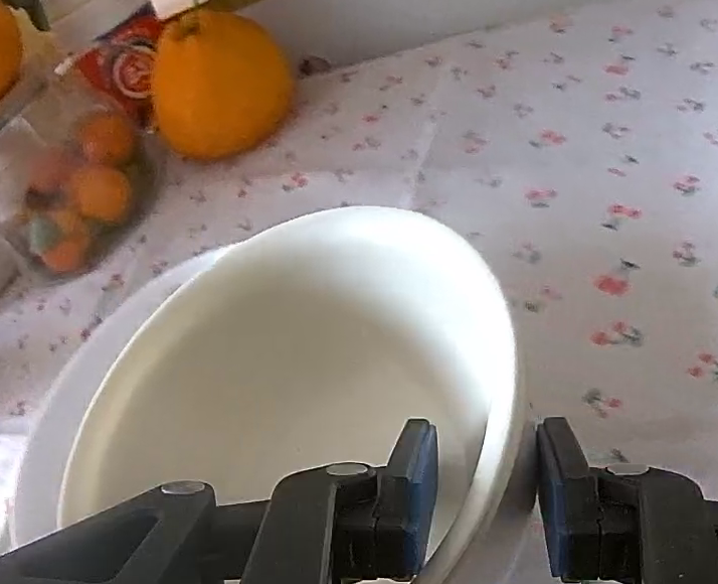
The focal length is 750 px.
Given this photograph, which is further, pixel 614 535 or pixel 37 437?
pixel 37 437

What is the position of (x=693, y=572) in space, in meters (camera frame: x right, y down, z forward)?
(0.032, 0.029, 0.066)

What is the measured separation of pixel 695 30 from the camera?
364 mm

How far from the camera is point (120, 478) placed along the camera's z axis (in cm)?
16.1

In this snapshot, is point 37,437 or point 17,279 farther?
point 17,279

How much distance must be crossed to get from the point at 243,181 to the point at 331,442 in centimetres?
31.8

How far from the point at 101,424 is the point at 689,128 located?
27.9 cm

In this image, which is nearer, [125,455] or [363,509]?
[363,509]

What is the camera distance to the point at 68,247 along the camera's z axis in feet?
1.556

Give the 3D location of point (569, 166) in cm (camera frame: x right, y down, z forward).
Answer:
(9.8, -5.9, 33.8)

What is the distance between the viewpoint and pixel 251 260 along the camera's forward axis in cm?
17.2

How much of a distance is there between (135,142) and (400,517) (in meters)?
0.453

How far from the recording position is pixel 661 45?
1.219ft

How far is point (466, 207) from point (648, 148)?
9.0 cm

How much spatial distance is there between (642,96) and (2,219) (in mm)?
413

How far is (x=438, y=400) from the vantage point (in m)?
0.156

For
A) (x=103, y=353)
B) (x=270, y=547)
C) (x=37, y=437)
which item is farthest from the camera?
(x=103, y=353)

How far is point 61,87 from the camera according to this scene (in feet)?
1.563

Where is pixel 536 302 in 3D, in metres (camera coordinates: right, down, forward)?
(0.070, 0.004, 0.290)

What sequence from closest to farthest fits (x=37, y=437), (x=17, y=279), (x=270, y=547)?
(x=270, y=547)
(x=37, y=437)
(x=17, y=279)

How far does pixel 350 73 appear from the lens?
0.511 meters

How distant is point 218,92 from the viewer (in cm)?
45.6

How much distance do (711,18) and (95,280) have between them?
40.3cm
